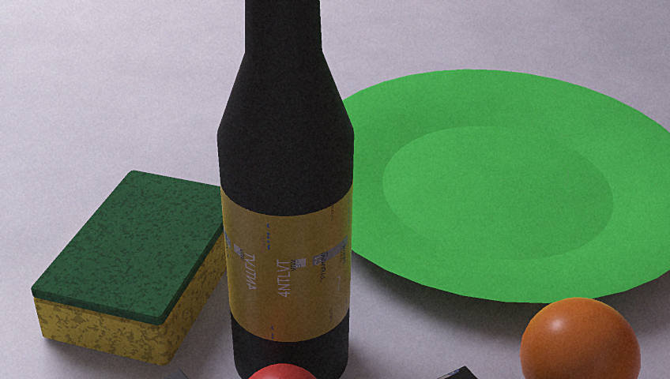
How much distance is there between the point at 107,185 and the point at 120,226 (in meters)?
0.10

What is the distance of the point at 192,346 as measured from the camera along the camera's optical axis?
19.09 inches

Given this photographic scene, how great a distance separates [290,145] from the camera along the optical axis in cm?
37.2

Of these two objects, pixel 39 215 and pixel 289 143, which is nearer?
pixel 289 143

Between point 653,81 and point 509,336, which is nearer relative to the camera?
point 509,336

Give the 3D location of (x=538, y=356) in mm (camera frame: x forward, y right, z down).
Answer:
(427, 95, 78)

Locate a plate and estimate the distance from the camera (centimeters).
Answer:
[509,185], 60.0 centimeters

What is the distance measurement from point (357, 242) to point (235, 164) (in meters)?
0.16

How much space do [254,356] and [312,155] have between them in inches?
4.81

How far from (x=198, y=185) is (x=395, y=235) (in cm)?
12.1

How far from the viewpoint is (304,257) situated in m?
0.40

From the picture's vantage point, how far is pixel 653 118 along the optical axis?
0.68 meters

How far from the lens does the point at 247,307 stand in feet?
1.41

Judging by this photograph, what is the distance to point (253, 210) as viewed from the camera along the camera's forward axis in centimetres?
39.1

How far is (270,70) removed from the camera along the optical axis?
0.36 meters

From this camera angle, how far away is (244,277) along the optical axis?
418mm

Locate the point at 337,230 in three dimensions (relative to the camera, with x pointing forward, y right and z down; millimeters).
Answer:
(407, 1, 18)

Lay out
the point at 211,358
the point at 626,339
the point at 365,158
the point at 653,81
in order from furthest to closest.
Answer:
the point at 653,81 → the point at 365,158 → the point at 211,358 → the point at 626,339
